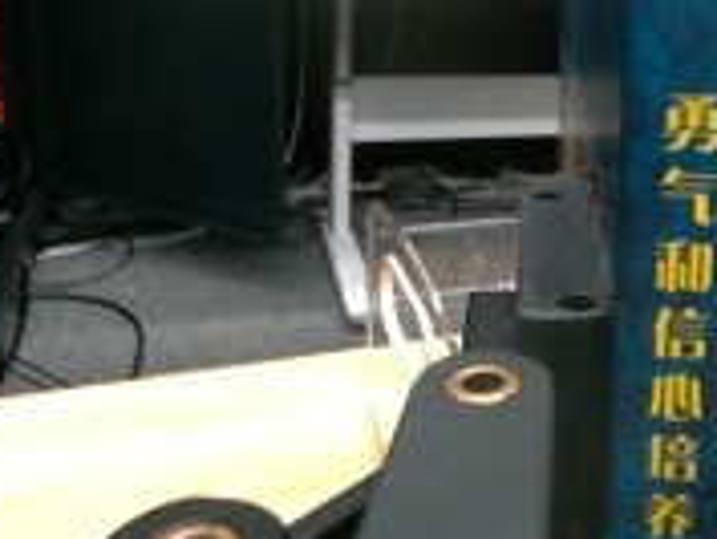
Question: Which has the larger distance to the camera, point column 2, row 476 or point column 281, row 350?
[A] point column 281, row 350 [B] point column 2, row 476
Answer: [A] point column 281, row 350

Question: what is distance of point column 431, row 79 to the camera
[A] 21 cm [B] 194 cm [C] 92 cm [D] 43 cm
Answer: [B] 194 cm

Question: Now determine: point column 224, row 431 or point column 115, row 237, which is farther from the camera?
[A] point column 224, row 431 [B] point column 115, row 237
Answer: [B] point column 115, row 237

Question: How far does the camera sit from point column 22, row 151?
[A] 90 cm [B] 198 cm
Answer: [B] 198 cm

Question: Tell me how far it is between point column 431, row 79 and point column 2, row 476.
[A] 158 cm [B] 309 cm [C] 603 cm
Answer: [A] 158 cm

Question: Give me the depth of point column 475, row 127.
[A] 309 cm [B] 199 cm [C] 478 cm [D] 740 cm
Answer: [B] 199 cm

